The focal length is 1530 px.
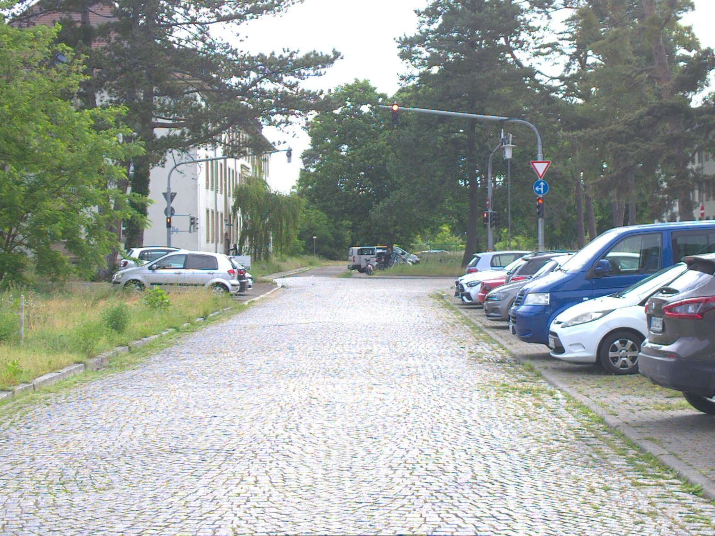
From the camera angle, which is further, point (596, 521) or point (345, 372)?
point (345, 372)

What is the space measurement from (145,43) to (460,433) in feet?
165

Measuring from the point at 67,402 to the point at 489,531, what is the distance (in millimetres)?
8818

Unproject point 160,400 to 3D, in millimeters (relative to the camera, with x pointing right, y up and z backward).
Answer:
(-2055, -1379, -15976)

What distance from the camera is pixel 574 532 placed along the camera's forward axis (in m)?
8.44

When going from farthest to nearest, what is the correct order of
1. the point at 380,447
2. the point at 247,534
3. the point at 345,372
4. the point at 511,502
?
the point at 345,372, the point at 380,447, the point at 511,502, the point at 247,534

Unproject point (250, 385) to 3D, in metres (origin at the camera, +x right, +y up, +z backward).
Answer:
(-1.23, -1.34, -17.63)

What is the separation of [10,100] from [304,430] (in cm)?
3377

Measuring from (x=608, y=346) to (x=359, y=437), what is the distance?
7.80 metres

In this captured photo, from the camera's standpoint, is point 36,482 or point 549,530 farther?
point 36,482

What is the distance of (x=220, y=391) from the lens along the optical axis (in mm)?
16926

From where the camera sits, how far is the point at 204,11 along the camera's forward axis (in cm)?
6327

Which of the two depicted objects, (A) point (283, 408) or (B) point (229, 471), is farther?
(A) point (283, 408)

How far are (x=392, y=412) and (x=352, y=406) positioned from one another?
571mm

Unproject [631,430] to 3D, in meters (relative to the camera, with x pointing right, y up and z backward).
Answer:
(2.44, -1.44, -13.64)

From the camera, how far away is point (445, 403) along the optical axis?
15575 millimetres

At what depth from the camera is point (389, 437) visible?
1237 centimetres

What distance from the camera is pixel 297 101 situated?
64.5m

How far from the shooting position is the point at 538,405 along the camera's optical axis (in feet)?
53.1

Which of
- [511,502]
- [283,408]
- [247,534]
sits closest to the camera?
[247,534]

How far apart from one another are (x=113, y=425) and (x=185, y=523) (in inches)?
205

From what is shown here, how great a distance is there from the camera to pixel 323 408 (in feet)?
48.2

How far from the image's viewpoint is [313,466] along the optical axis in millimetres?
10993
